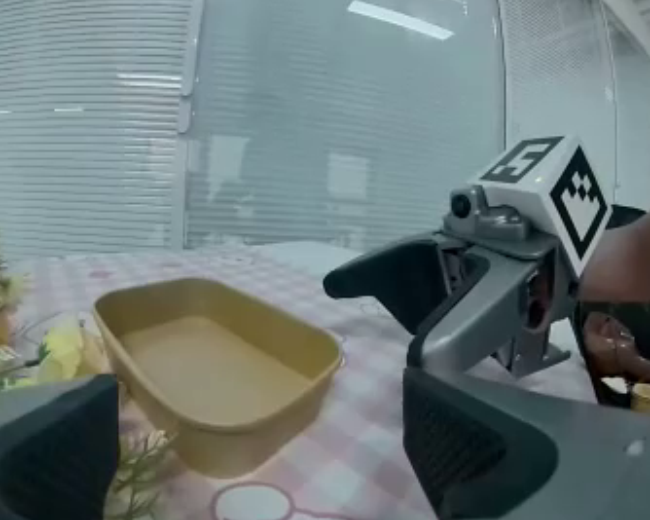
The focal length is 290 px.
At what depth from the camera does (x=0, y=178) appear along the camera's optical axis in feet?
1.678

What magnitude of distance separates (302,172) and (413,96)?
0.449 meters

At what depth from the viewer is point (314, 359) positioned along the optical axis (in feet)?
0.675

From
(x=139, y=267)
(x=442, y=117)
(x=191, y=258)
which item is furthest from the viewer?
(x=442, y=117)

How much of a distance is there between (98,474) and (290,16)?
38.40 inches

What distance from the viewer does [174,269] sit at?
0.419 metres

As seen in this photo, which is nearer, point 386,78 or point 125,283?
point 125,283

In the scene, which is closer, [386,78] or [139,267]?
[139,267]

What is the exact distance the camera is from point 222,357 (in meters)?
0.224

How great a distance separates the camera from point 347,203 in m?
0.865

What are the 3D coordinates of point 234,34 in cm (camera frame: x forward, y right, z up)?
(63.9, -22.8, 61.9)

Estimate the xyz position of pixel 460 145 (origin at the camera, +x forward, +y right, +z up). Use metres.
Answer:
(0.953, 0.480, 0.387)

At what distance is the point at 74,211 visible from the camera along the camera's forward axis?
0.615 m

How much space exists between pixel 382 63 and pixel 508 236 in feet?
2.800

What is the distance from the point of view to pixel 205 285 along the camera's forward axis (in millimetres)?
260

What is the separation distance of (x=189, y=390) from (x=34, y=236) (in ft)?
2.780

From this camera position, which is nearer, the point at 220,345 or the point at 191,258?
the point at 220,345

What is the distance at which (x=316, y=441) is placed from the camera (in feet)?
0.542

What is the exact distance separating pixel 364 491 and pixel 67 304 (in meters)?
0.323

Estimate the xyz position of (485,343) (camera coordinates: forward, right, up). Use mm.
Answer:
(142, 81, -43)

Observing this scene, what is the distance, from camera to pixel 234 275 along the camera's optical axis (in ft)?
1.445

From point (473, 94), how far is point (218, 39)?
2.878 feet

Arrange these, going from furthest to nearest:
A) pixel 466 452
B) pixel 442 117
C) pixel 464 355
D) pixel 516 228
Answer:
pixel 442 117 → pixel 516 228 → pixel 464 355 → pixel 466 452
